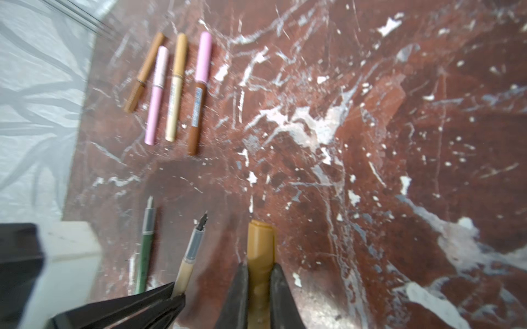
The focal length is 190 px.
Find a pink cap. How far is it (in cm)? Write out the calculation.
Position in the image: (205, 40)
Edge pixels: (201, 81), (206, 32)
Size in pixels = √((206 - 201)² + (81 - 32)²) = 49 px
Real size ≈ 5.9 cm
Depth = focal length × real size / size in pixels = 190 × 5.9 / 49 = 22.9 cm
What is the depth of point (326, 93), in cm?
14.2
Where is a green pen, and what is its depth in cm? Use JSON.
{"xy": [149, 220], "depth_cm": 23.6}
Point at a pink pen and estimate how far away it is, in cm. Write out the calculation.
Position in the image: (162, 61)
Edge pixels: (148, 144), (164, 46)
Size in pixels = √((164 - 148)² + (144 - 46)²) = 99 px
Real size ≈ 14.1 cm
Depth = focal length × real size / size in pixels = 190 × 14.1 / 99 = 27.1 cm
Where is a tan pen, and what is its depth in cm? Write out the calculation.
Position in the image: (180, 57)
Edge pixels: (170, 141), (183, 33)
Size in pixels = √((183 - 170)² + (141 - 33)²) = 109 px
Real size ≈ 14.2 cm
Depth = focal length × real size / size in pixels = 190 × 14.2 / 109 = 24.8 cm
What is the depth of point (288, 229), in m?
0.142
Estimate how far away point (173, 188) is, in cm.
23.0
